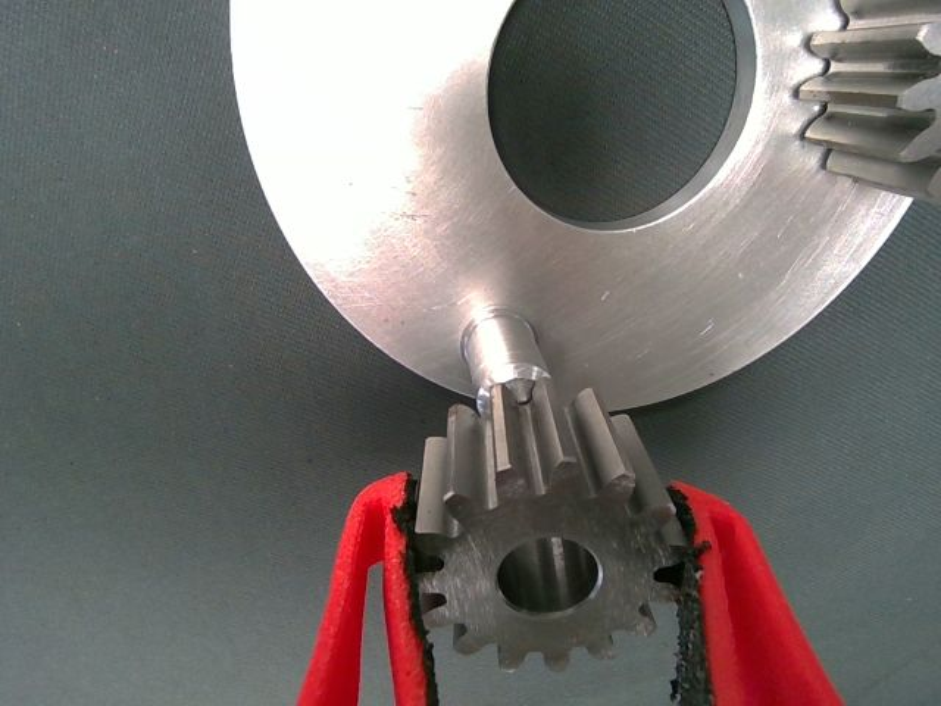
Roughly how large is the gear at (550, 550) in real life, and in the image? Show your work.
Actual size: about 4.6 cm
Endpoints: (545, 380), (554, 668)
Size in pixels = sqrt((554 - 545)^2 + (668 - 380)^2) = 288 px
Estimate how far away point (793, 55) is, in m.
0.101
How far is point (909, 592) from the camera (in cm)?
18.6
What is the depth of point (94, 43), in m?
0.095
